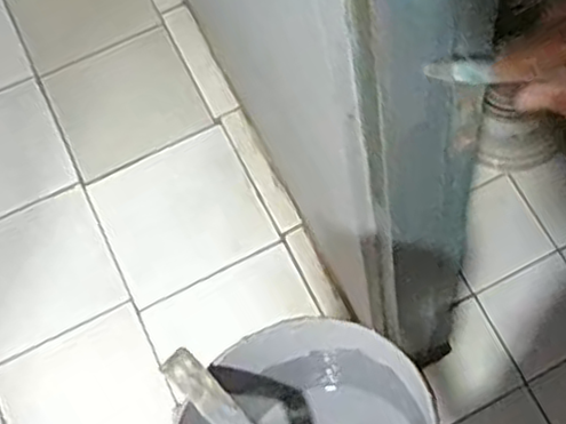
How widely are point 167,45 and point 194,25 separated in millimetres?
77

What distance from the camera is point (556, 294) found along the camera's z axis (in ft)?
4.840

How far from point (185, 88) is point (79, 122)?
9.67 inches

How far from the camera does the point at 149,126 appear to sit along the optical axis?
1791mm

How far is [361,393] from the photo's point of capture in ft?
2.193

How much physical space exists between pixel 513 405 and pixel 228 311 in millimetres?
585

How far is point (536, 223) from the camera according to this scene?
151.3 centimetres

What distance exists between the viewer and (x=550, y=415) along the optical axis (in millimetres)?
1388

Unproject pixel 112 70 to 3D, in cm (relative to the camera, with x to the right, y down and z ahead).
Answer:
(-37.1, -31.8, 185.5)

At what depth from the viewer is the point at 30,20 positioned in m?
1.950

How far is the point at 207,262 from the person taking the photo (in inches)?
64.35

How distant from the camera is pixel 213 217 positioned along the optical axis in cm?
167.7

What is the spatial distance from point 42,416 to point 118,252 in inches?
13.82

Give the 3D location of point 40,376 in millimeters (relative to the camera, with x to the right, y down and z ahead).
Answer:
(-453, 319, 1582)

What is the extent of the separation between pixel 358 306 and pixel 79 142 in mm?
737

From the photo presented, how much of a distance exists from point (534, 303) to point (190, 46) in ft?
3.173

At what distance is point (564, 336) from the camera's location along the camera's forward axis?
4.741 ft

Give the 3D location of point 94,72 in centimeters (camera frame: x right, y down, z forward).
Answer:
(-41.2, -31.3, 186.2)
